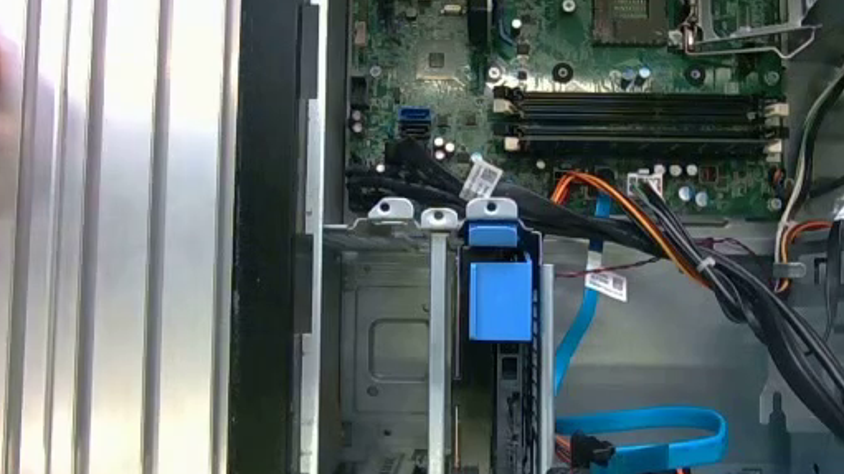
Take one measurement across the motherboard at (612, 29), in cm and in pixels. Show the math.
Real span ≈ 22.4 cm
Opposite edges: (352, 29), (757, 29)
Apparent span = 757 - 352 = 405 px
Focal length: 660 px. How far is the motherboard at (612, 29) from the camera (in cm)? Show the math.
Depth = focal length · real span / apparent span = 660 · 22.4 / 405 = 36.5 cm
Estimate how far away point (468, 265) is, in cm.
22.8
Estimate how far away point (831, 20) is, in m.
0.336
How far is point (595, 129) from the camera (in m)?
0.362
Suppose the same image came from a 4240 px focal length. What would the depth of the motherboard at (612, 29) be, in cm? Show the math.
Depth = focal length · real span / apparent span = 4240 · 22.4 / 405 = 234.5 cm
